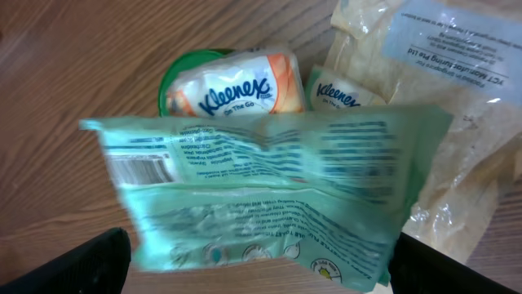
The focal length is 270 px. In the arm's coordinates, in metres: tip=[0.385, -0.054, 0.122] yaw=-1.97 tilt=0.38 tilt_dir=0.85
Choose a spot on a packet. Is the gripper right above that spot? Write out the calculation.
Packet: pixel (247, 82)
Spot straight below the gripper: (317, 143)
Error right in the picture ≈ -0.020 m
Error up in the picture ≈ 0.052 m
Picture right, in the arm's axes = (cos(yaw), sin(yaw)) = (cos(-1.97), sin(-1.97)) = (-0.389, -0.921)
Picture up, in the arm's axes = (-sin(yaw), cos(yaw)) = (0.921, -0.389)
Move = error right × picture right + error up × picture up = -0.020 × (-0.389, -0.921) + 0.052 × (0.921, -0.389) = (0.056, -0.002) m
Target = tip + move = (0.385, -0.054) + (0.056, -0.002) = (0.441, -0.056) m
Length of the move = √(0.056² + (-0.002)²) = 0.056 m
Lined up (within 0.02 m)? 0.056 ≥ 0.02, so no
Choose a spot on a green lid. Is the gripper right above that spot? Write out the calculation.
Green lid: pixel (194, 58)
Spot straight below the gripper: (317, 143)
Error right in the picture ≈ -0.053 m
Error up in the picture ≈ 0.063 m
Picture right, in the arm's axes = (cos(yaw), sin(yaw)) = (cos(-1.97), sin(-1.97)) = (-0.389, -0.921)
Picture up, in the arm's axes = (-sin(yaw), cos(yaw)) = (0.921, -0.389)
Move = error right × picture right + error up × picture up = -0.053 × (-0.389, -0.921) + 0.063 × (0.921, -0.389) = (0.079, 0.024) m
Target = tip + move = (0.385, -0.054) + (0.079, 0.024) = (0.464, -0.030) m
Length of the move = √(0.079² + 0.024²) = 0.083 m
Lined up (within 0.02 m)? 0.083 ≥ 0.02, so no
